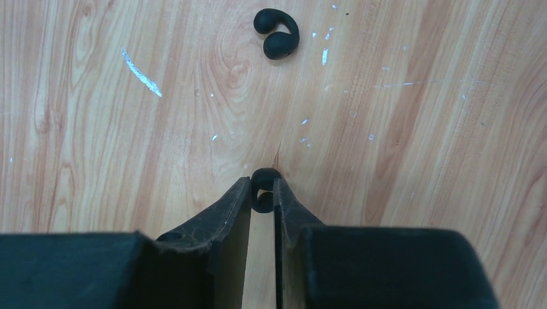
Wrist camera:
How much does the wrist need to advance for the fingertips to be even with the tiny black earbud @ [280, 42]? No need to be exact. approx. 54 mm
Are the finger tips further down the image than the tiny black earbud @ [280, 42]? yes
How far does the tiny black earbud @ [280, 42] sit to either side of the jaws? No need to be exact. right: 11 mm
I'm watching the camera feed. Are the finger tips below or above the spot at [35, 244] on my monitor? above
